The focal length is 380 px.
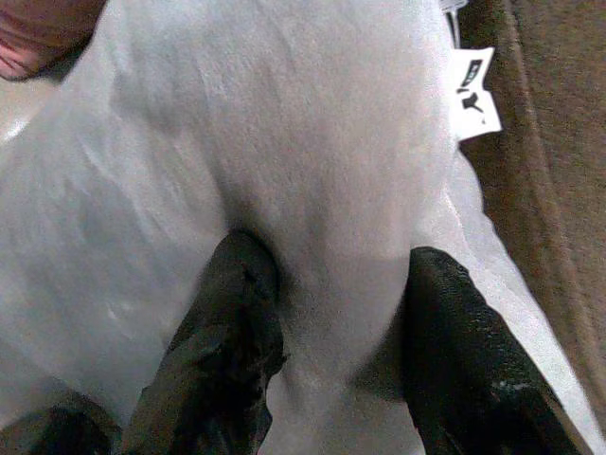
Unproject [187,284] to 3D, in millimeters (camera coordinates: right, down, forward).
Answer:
(-31, 15, 101)

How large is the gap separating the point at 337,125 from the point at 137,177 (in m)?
0.056

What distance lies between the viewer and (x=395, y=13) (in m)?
0.072

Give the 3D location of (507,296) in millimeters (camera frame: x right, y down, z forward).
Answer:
(53, 18, 101)

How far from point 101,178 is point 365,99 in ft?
0.253

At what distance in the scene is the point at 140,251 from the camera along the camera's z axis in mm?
106

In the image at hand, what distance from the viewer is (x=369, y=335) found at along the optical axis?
81 millimetres

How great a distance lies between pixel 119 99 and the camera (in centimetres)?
9.8

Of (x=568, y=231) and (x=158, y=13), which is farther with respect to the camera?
(x=568, y=231)

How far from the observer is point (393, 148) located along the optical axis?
75 millimetres

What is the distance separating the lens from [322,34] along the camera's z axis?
0.227 feet

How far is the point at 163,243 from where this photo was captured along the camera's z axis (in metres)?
0.100

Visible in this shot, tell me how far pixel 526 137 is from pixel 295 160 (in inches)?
3.66

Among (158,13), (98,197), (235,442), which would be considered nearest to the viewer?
(235,442)

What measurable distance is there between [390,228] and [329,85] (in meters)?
0.030

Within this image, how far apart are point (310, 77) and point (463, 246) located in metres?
0.053

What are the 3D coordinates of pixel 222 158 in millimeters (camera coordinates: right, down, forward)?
(-18, -14, 82)

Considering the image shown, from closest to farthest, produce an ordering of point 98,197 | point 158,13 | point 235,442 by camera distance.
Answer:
1. point 235,442
2. point 158,13
3. point 98,197

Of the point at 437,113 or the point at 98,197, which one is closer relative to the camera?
the point at 437,113

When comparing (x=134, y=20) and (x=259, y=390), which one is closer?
(x=259, y=390)

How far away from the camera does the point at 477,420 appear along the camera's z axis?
0.192ft

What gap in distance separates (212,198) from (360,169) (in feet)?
0.116

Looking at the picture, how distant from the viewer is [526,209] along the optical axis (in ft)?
0.450
